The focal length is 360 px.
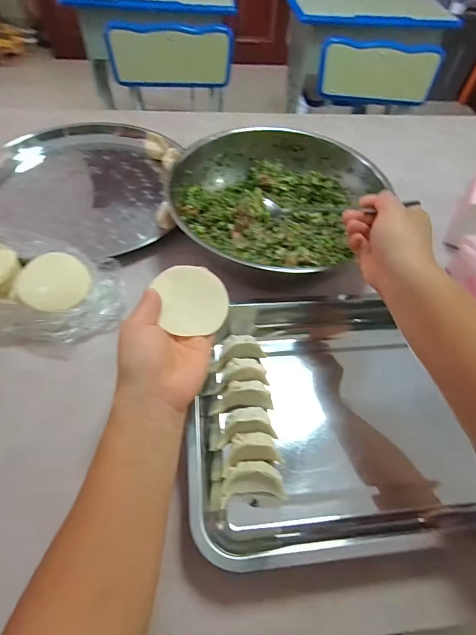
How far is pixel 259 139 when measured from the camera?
580 mm

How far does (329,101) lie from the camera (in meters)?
1.307

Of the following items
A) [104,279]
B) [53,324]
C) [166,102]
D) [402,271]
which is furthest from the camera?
[166,102]

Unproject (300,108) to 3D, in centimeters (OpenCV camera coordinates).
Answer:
(29.7, -99.1, 170.2)

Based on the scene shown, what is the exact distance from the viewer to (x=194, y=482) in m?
0.306

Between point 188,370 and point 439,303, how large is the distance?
208 millimetres

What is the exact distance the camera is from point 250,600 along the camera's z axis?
0.304 m

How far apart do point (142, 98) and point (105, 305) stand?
190.4cm

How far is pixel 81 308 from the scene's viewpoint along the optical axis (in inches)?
16.81

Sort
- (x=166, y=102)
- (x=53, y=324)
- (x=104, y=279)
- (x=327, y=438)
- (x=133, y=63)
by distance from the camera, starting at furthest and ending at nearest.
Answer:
(x=166, y=102)
(x=133, y=63)
(x=327, y=438)
(x=104, y=279)
(x=53, y=324)

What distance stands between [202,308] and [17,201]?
1.320 feet

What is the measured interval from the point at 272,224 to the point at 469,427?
350 mm

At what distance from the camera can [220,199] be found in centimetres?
53.5

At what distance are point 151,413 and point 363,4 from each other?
6.351 feet

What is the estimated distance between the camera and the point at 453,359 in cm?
27.9

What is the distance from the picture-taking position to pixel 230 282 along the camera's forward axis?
1.669 feet

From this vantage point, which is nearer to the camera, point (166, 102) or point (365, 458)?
point (365, 458)

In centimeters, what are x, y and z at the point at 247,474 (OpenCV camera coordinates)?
(0.9, 14.5, 33.1)

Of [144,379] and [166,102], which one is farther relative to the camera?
[166,102]

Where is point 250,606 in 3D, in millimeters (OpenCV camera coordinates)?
(11, 243, 301)

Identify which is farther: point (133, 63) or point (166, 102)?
point (166, 102)

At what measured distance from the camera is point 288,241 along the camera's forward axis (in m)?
0.498

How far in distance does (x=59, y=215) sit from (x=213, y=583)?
52.3 cm
